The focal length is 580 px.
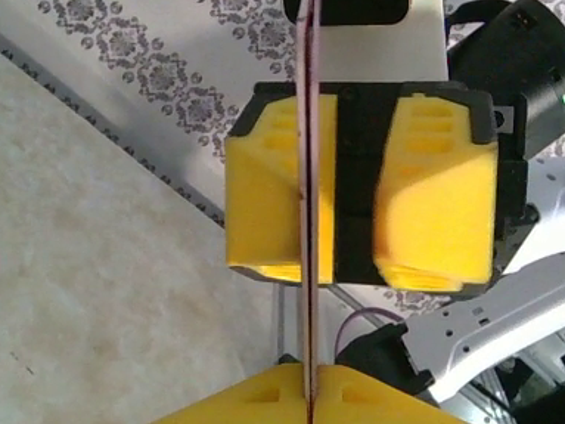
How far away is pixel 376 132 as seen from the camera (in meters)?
0.19

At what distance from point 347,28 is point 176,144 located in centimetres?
57.0

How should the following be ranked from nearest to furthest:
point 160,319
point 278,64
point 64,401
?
point 64,401 → point 160,319 → point 278,64

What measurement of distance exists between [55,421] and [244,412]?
361 millimetres

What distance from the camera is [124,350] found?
47.4cm

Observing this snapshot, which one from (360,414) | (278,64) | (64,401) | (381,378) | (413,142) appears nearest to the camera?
(360,414)

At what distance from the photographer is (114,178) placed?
0.62m

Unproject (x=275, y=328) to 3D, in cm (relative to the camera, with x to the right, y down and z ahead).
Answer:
(-0.8, 13.0, 65.8)

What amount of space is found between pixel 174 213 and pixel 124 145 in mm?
141

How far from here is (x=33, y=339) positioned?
0.42 meters

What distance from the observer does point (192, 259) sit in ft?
2.07

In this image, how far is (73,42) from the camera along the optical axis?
2.228ft

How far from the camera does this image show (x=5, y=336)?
404mm

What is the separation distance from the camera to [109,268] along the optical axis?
52.5cm

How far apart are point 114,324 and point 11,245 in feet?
0.33

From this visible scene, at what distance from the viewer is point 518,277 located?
1.528ft

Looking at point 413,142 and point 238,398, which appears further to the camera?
point 413,142

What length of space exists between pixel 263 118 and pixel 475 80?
13.5 cm

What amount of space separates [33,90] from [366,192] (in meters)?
0.53

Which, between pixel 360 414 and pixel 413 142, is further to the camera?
pixel 413 142

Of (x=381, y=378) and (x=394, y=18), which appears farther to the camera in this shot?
(x=381, y=378)

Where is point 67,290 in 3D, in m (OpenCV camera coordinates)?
(-0.171, 0.062, 0.471)

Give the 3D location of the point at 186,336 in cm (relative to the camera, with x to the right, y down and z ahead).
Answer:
(-8.8, 11.3, 54.2)
